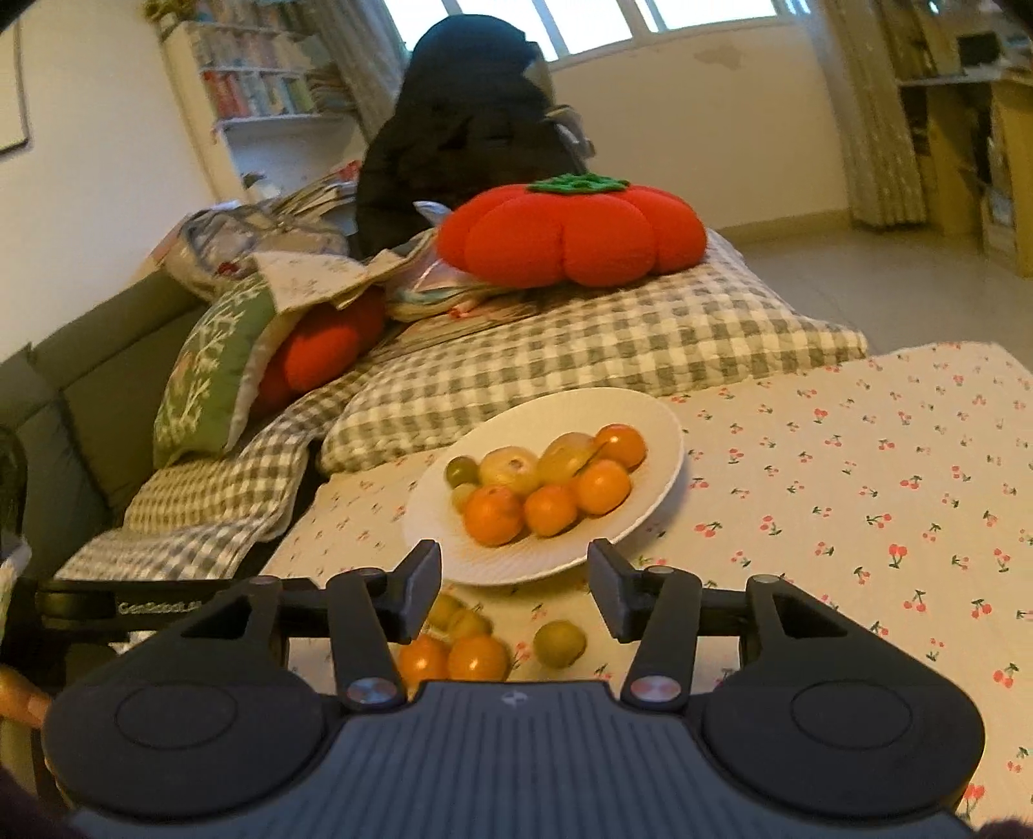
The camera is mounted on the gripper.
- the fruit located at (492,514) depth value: 31.4 centimeters
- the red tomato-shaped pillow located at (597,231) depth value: 50.0 centimeters
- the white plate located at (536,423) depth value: 41.8 centimeters
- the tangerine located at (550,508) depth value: 31.1 centimeters
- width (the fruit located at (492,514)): 4.1 centimeters
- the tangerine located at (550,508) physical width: 3.7 centimeters
